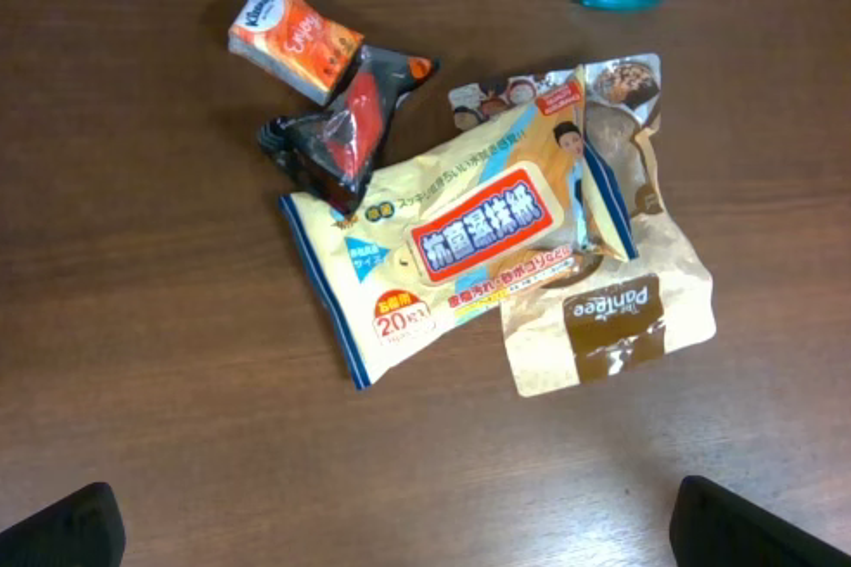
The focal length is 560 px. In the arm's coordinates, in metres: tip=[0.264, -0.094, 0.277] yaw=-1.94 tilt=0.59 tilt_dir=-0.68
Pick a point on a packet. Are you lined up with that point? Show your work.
Packet: at (301, 45)
Going straight down, the gripper lands at: (310, 403)
Gap right in the image ≈ -0.014 m
Gap up in the image ≈ 0.230 m
Image right, in the arm's axes = (cos(yaw), sin(yaw)) = (cos(-1.94), sin(-1.94)) = (-0.361, -0.933)
Image up, in the arm's axes = (-sin(yaw), cos(yaw)) = (0.933, -0.361)
Move = gap right × image right + gap up × image up = -0.014 × (-0.361, -0.933) + 0.230 × (0.933, -0.361) = (0.220, -0.070) m
Goal = tip + move = (0.264, -0.094) + (0.220, -0.070) = (0.484, -0.164) m
Distance to move = √(0.220² + (-0.070)²) = 0.231 m
Lined up (within 0.02 m)? 0.231 ≥ 0.02, so no
